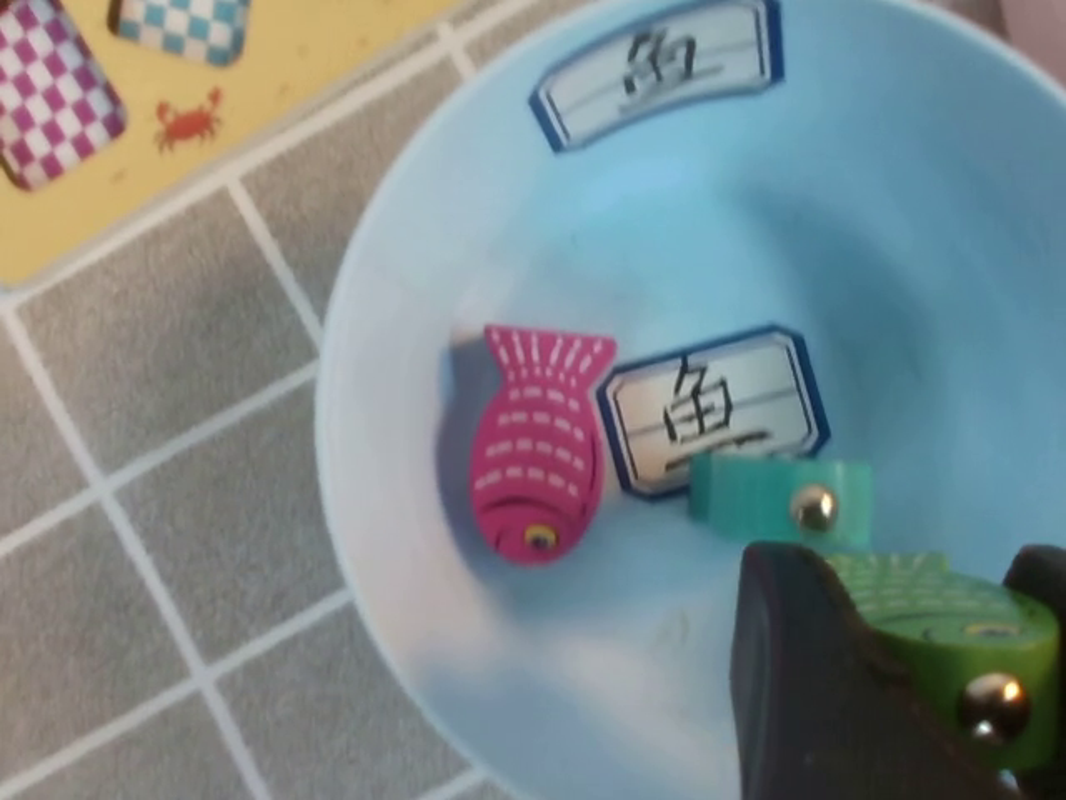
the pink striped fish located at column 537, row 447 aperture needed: 0.9 inches
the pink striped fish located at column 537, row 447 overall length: 1.5 inches
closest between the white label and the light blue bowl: The light blue bowl
